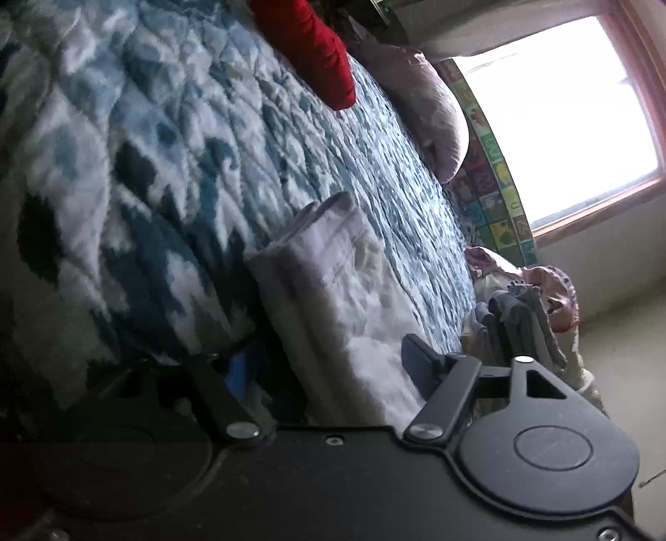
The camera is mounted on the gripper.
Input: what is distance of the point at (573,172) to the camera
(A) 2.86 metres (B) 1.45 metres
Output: (B)
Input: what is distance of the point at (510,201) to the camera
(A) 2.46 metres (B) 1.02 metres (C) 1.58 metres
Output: (C)
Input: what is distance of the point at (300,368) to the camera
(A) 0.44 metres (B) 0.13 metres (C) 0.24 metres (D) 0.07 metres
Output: (B)
